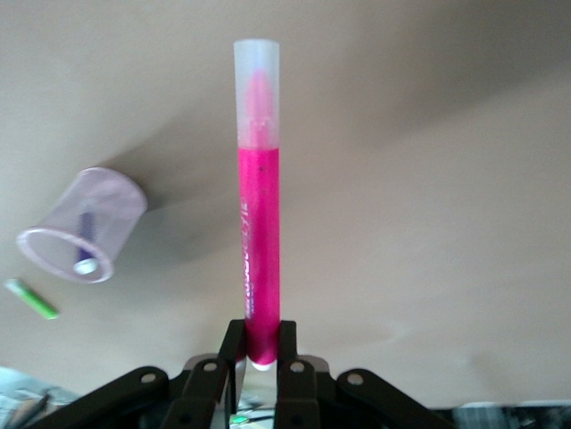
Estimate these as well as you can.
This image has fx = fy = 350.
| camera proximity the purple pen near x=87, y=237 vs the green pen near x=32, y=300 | the purple pen |
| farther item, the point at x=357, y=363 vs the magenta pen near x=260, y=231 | the point at x=357, y=363 |
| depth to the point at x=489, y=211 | 34.1 cm |
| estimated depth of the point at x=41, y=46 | 28.9 cm |
